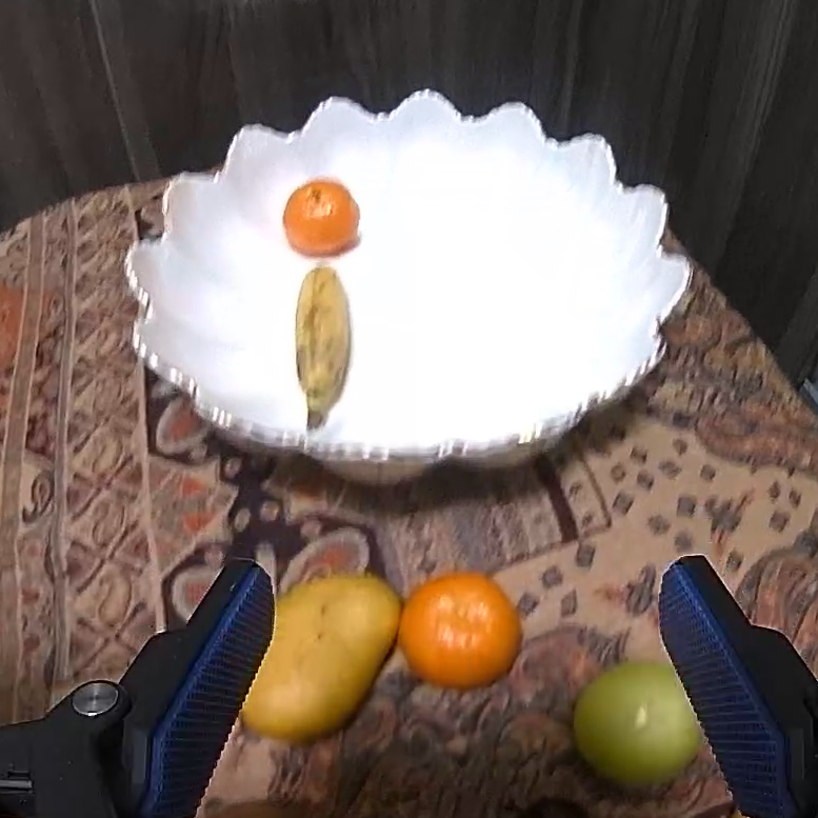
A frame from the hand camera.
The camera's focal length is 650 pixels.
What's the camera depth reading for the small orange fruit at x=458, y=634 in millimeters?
221 millimeters

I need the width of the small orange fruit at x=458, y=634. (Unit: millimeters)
44 millimeters

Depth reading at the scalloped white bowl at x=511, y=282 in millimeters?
374 millimeters

